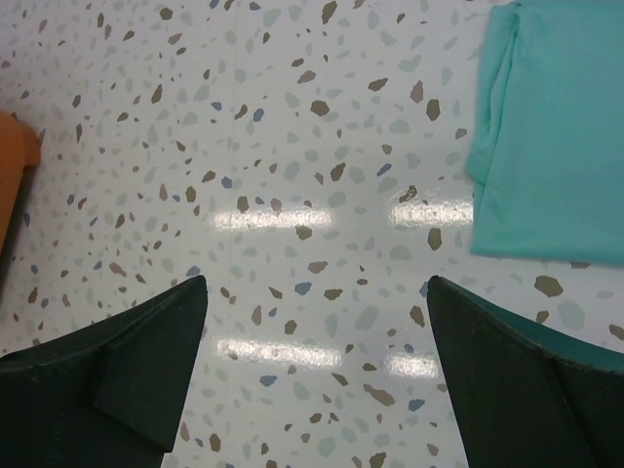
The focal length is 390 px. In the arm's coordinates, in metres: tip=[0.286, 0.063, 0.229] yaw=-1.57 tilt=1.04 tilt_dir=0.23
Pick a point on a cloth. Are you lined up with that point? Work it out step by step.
Cloth: at (547, 158)
Spot straight below the gripper: (403, 285)
Error right in the image ≈ 0.118 m
Error up in the image ≈ 0.099 m
Image right, in the arm's axes = (cos(yaw), sin(yaw)) = (cos(-1.57), sin(-1.57)) = (0.001, -1.000)
Image up, in the arm's axes = (-sin(yaw), cos(yaw)) = (1.000, 0.001)
Move = error right · image right + error up · image up = 0.118 · (0.001, -1.000) + 0.099 · (1.000, 0.001) = (0.099, -0.118) m
Target = tip + move = (0.286, 0.063) + (0.099, -0.118) = (0.385, -0.055) m
Length of the move = √(0.099² + (-0.118)²) = 0.154 m
Lined up (within 0.02 m)? 0.154 ≥ 0.02, so no
